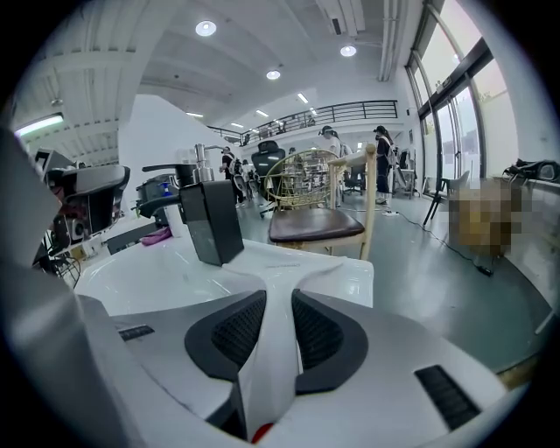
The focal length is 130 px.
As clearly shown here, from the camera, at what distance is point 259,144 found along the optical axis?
66.03 inches

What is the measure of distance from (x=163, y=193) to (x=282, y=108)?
7.164 m

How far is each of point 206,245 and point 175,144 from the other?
420.8cm

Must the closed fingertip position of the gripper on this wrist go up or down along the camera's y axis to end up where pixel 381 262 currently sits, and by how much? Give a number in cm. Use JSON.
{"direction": "down", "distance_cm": 26.6}

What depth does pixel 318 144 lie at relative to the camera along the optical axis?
542.0cm

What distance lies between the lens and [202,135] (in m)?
3.295

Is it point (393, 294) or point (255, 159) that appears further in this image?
point (255, 159)

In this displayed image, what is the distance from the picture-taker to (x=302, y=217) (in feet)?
1.913

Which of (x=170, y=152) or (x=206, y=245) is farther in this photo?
(x=170, y=152)

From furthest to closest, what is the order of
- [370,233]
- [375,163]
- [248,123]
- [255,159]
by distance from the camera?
[248,123] → [255,159] → [370,233] → [375,163]

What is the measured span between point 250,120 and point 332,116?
417.5 centimetres

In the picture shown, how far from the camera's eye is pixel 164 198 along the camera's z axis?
188 millimetres

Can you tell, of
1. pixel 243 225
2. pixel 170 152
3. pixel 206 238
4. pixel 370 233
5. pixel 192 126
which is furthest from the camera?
pixel 192 126

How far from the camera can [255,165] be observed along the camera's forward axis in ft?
5.908

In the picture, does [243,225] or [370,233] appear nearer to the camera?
[370,233]

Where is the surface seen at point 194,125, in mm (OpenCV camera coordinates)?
(-2604, -2911, 3024)

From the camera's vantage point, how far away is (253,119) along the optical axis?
19.093 feet

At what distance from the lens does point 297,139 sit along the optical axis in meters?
5.254

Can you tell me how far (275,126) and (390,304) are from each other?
7.313 m

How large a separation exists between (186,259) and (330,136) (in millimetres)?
2806

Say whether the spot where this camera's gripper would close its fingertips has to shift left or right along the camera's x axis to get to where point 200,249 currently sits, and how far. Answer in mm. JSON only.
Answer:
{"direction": "left", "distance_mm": 118}

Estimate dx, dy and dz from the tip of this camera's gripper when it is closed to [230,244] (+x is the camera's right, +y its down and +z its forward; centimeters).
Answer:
(-7.3, -1.7, 9.3)

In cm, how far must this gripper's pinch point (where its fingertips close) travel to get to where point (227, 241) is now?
11.7

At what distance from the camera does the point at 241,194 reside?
3.737 m

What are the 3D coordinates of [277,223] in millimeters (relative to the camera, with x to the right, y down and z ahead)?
(-13, 7, 535)

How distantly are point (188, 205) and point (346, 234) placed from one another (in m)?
0.412

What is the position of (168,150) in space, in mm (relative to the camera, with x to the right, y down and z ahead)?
(-2880, -1841, 2509)
